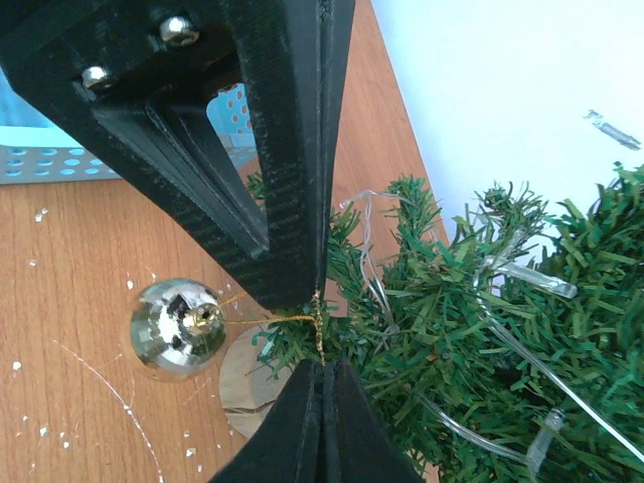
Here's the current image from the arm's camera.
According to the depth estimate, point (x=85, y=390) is 9.7 inches from the camera.
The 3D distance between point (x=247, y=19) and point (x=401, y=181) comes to 9.2 inches.
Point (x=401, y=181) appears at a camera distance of 11.2 inches.
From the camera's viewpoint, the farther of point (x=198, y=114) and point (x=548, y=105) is point (x=548, y=105).
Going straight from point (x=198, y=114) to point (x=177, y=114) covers 0.3 inches.
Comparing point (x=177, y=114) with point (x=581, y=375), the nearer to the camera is point (x=177, y=114).
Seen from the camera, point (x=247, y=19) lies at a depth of 2.5 inches.
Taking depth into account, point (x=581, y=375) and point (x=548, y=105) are 18.7 inches apart.
